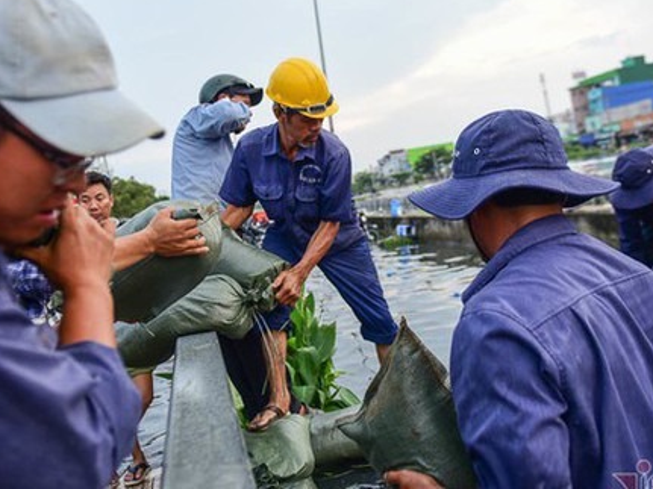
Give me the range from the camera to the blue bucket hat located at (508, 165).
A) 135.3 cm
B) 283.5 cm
A
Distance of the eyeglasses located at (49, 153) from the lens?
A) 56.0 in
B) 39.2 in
B
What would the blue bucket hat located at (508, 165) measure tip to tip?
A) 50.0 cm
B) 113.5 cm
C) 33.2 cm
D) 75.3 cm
C
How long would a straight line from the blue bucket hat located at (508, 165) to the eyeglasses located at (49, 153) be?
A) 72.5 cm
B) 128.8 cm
A
